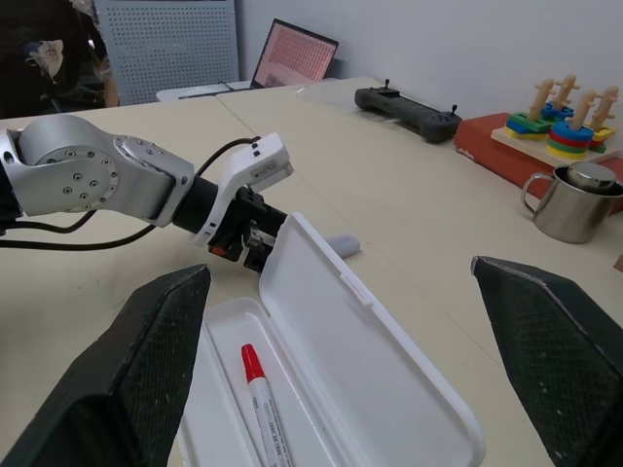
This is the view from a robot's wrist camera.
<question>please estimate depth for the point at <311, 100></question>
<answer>789 millimetres</answer>
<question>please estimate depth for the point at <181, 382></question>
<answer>78 millimetres</answer>
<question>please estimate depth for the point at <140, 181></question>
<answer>285 millimetres</answer>
